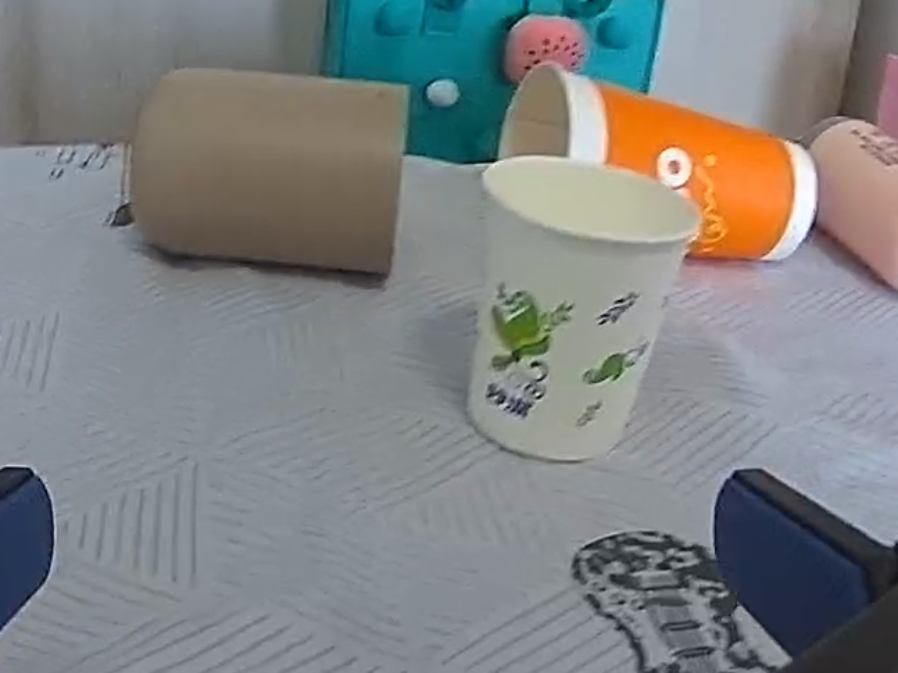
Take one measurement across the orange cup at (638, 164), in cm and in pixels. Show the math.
Real size ~ 15.1 cm
Edges: (505, 121), (812, 220)
Size in the image = sqrt((812 - 505)**2 + (220 - 121)**2) = 323 px
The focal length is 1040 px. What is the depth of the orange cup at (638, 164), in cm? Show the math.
Distance = focal length * real size / size in the image = 1040 * 15.1 / 323 = 48.6 cm
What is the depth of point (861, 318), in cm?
43.5
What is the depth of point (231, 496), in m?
0.287
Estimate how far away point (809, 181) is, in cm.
45.4
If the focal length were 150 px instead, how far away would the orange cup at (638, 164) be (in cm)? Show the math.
Distance = focal length * real size / size in the image = 150 * 15.1 / 323 = 7.0 cm
